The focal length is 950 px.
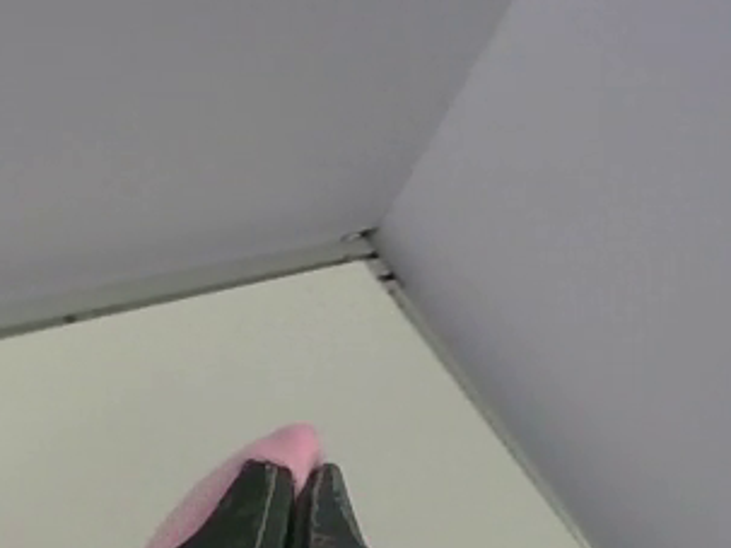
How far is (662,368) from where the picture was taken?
0.773m

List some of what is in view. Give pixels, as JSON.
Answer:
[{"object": "clothing", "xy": [302, 445]}]

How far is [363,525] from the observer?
707 millimetres

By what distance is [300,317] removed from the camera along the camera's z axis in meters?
0.836

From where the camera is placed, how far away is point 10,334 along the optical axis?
0.691 m

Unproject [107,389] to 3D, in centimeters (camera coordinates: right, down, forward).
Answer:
(-19.1, 8.6, 69.2)

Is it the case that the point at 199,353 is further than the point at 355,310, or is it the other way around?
the point at 355,310

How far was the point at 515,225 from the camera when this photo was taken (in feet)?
2.819

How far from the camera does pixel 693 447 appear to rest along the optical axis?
0.763 metres

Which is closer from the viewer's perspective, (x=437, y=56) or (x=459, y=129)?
(x=437, y=56)

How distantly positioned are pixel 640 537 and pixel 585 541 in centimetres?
5.3

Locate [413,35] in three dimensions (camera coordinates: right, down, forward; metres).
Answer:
(0.037, -0.185, 0.767)

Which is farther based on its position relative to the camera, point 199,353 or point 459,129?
point 459,129

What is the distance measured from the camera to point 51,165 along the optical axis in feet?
2.058

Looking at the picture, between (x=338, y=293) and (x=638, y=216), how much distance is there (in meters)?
0.272

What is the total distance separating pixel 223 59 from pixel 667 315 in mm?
395

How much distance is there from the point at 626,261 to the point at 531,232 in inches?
3.75

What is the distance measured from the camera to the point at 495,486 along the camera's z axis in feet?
2.613
